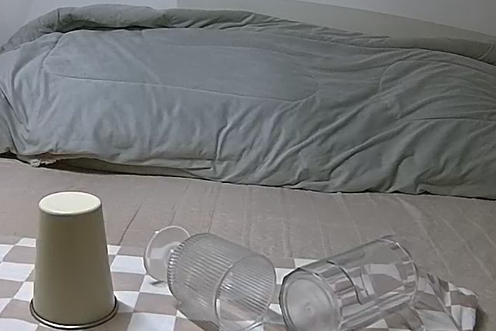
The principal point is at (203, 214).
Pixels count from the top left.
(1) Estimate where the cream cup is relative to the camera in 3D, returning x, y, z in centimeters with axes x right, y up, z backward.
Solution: (-11.0, -4.0, -45.2)
